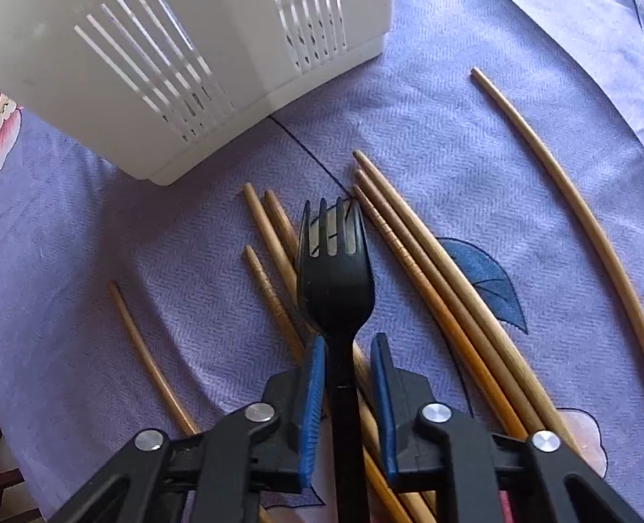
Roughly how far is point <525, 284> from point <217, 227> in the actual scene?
approximately 5.1 inches
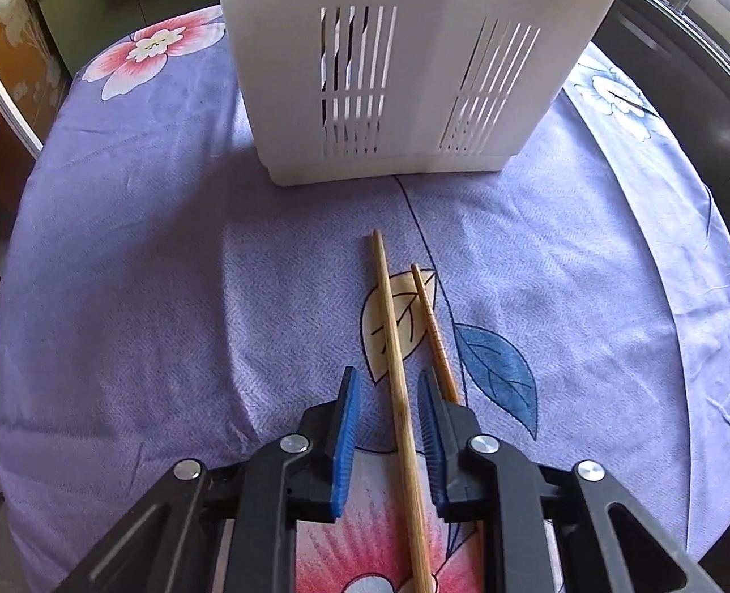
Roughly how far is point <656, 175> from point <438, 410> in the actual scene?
approximately 10.7 inches
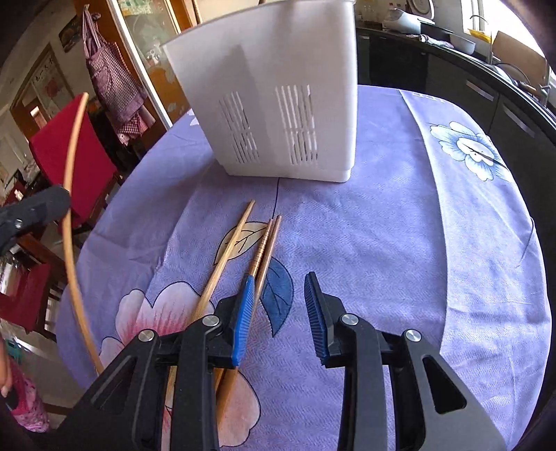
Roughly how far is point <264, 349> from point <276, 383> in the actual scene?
approximately 1.0 inches
